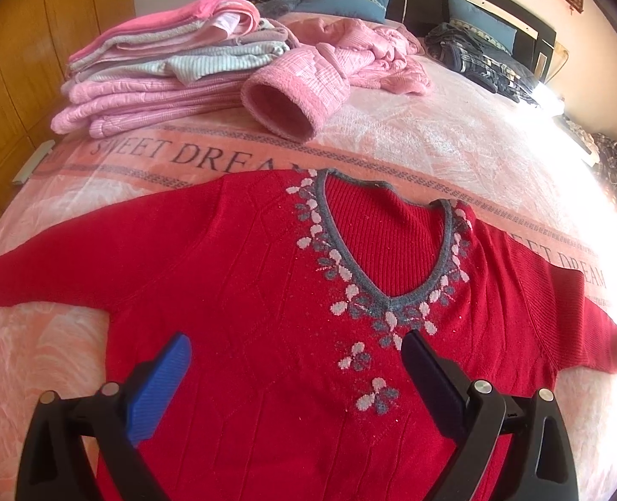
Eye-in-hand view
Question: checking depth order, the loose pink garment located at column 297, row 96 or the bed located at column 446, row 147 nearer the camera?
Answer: loose pink garment

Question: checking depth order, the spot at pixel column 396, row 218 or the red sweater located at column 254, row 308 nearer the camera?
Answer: red sweater located at column 254, row 308

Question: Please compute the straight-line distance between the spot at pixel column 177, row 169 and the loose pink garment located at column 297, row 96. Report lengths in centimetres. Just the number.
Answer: 17.2

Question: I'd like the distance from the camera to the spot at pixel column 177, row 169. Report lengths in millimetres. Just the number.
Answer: 288

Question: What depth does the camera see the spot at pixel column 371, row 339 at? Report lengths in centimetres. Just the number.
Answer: 18.9

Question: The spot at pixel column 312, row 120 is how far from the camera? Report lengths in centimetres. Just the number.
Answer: 28.8

